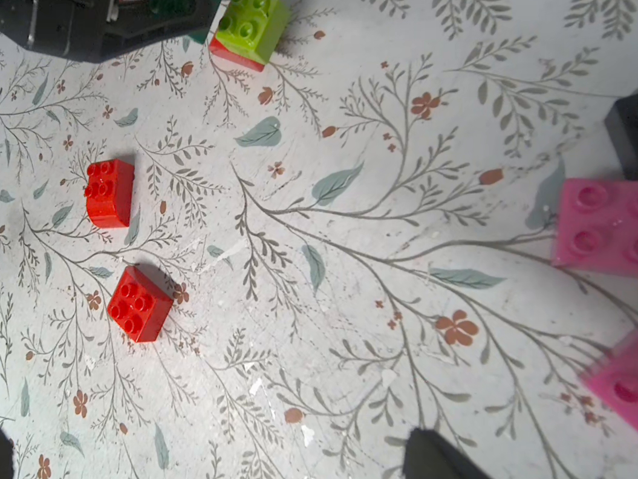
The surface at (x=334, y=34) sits 257mm from the camera.
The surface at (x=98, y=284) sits 295mm from the camera.
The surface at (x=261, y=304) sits 247mm from the camera.
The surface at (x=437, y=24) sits 237mm from the camera.
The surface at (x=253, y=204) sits 259mm from the camera.
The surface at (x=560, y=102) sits 215mm from the camera.
